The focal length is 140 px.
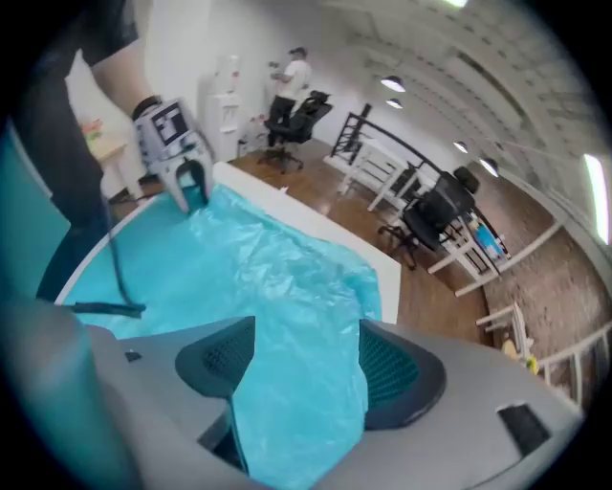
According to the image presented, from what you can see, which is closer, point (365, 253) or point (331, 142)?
point (365, 253)

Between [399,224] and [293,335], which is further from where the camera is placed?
[399,224]

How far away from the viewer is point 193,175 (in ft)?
0.801

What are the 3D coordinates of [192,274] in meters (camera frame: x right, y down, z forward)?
(-0.181, 0.040, 0.190)

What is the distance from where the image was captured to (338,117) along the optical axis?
2.992 metres

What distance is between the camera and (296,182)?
6.089 ft

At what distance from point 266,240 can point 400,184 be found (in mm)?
2864

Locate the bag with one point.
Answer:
(296,383)

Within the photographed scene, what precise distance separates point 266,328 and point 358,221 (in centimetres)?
175.1

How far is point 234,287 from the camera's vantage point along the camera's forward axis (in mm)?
201

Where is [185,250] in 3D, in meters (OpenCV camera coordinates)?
(-0.210, 0.003, 0.206)

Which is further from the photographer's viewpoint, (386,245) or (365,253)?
(386,245)

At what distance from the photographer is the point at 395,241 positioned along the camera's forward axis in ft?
5.720

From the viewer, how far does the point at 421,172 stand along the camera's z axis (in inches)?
66.88

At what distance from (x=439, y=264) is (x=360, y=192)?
1.572 metres

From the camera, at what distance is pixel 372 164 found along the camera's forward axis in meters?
2.254

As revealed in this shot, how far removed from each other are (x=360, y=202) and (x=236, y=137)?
1.955 metres

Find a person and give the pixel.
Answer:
[293, 72]

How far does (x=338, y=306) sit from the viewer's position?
229 mm
